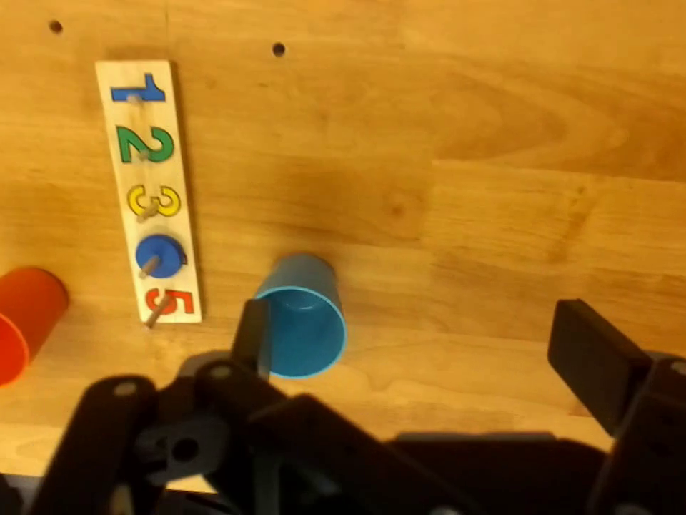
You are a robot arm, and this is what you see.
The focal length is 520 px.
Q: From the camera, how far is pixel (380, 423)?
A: 19.8 inches
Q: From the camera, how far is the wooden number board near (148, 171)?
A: 15.6 inches
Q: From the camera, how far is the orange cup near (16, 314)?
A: 14.7 inches
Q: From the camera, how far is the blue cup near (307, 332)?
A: 16.9 inches
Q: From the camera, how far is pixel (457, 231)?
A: 16.6 inches
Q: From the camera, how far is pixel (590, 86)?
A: 14.8 inches
